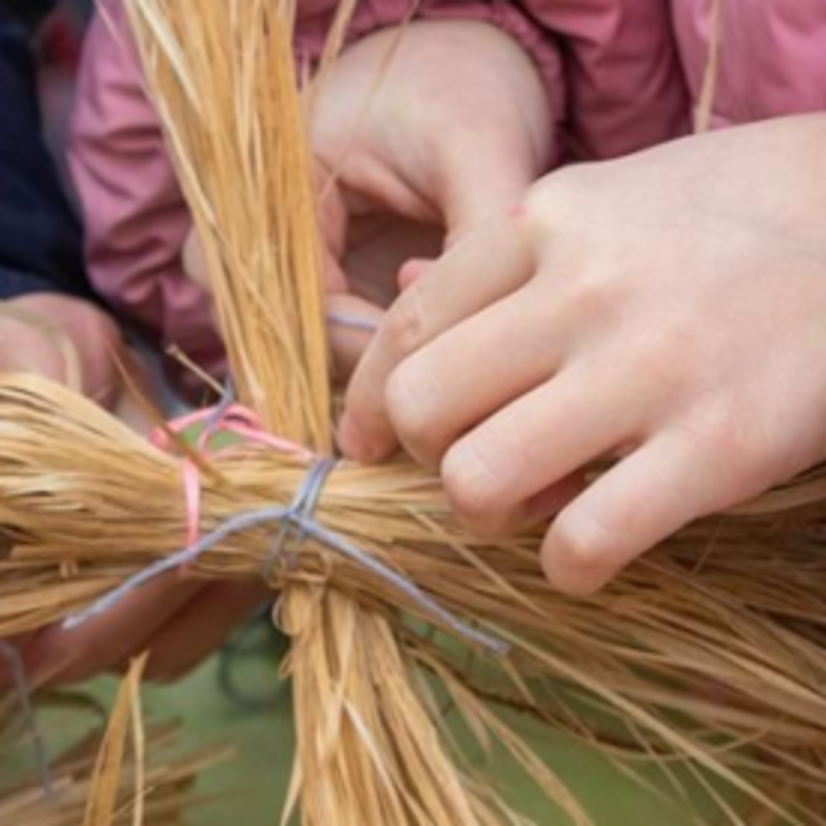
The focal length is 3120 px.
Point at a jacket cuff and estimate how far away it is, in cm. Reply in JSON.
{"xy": [444, 7], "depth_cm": 63.2}
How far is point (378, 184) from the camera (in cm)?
60.4
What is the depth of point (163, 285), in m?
0.687
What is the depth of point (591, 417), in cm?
49.5
